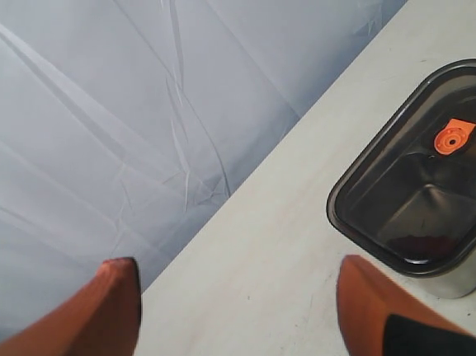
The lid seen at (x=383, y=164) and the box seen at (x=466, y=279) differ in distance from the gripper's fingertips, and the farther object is the lid.
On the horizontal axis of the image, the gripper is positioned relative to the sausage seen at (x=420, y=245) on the left.
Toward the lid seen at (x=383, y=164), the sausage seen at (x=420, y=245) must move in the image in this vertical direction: up.
